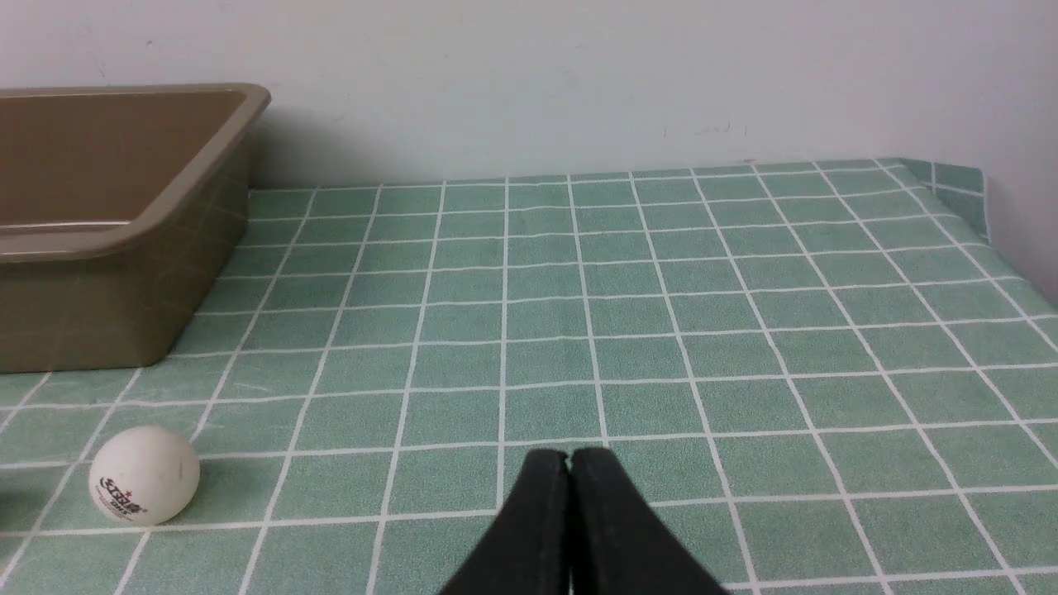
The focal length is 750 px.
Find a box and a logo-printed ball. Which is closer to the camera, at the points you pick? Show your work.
Box: at (125, 240), depth ≈ 33.3 cm
Logo-printed ball: at (145, 474), depth ≈ 29.5 cm
Depths: 29.5 < 33.3
Closer: logo-printed ball
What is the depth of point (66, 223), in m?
0.532
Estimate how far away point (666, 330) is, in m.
0.415
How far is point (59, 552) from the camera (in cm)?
30.4
